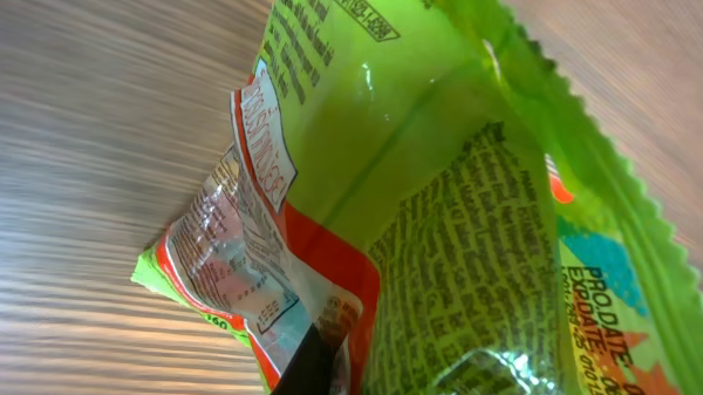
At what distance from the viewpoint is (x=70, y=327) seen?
6.10 inches

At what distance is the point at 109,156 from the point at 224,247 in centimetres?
5.2

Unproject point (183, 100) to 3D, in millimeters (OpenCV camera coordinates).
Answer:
(-59, -34, 134)

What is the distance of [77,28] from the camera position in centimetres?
11.4

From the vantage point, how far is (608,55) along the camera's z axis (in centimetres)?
20.4

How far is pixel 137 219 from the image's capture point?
0.15 m

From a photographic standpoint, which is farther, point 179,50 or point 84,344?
point 84,344

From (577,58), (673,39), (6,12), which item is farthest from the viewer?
(673,39)

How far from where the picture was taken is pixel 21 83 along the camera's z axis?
115 millimetres

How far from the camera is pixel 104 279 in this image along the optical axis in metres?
0.15

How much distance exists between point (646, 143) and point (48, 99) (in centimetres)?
32.2

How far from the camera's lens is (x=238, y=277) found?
0.492 feet

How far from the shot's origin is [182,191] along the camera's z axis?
14.8 cm

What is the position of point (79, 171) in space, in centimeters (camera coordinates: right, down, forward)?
(-9.5, -0.9, 13.1)

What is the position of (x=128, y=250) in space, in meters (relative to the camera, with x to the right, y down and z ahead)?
(-0.089, 0.021, 0.150)

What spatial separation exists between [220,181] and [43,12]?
0.236ft

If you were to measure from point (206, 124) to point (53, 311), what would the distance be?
0.10m

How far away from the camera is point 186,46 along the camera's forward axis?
0.13 meters

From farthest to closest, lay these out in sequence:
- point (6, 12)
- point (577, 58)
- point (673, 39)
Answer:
point (673, 39)
point (577, 58)
point (6, 12)

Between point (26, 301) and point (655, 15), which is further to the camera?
point (655, 15)

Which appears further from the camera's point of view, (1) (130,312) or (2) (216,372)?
(2) (216,372)

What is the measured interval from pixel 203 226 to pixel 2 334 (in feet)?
0.29

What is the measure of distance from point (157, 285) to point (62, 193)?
0.160ft
